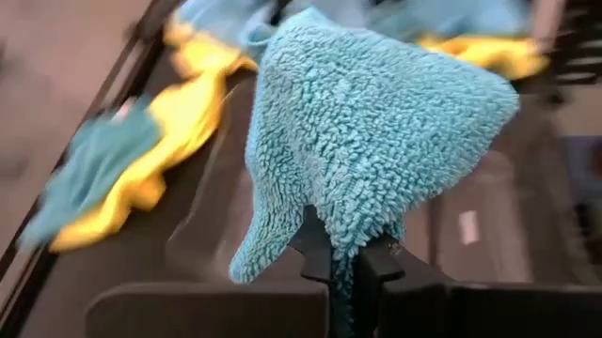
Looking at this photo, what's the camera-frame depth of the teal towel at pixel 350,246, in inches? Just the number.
3.0
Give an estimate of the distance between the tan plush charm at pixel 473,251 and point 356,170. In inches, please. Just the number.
not in view
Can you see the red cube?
no
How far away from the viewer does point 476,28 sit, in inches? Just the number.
17.2
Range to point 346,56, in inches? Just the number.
4.2
